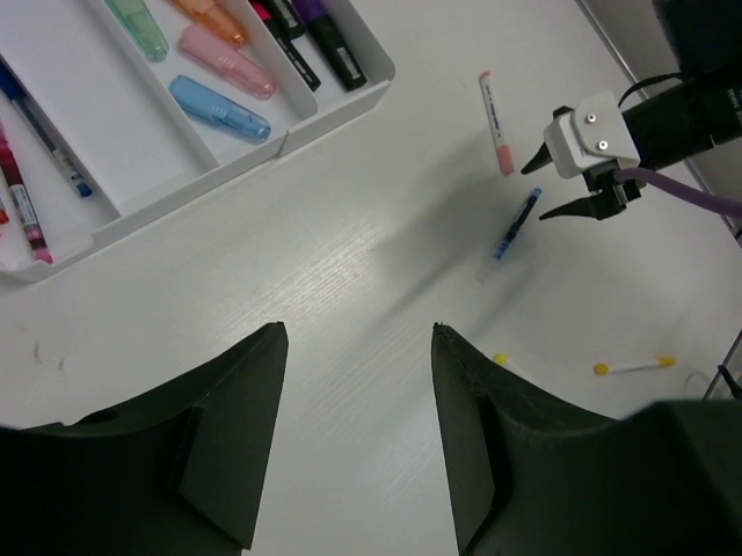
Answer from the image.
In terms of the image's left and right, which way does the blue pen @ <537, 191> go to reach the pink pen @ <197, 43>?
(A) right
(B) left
(B) left
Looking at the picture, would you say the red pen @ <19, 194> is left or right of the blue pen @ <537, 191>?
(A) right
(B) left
(B) left
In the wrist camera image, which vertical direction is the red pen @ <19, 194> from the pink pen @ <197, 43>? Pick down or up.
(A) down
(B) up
(A) down
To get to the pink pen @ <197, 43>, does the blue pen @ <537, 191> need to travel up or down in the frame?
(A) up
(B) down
(A) up
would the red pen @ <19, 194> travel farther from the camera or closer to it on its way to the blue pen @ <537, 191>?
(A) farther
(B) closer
(A) farther
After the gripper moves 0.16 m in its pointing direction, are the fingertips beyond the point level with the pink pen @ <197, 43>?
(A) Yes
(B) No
(B) No
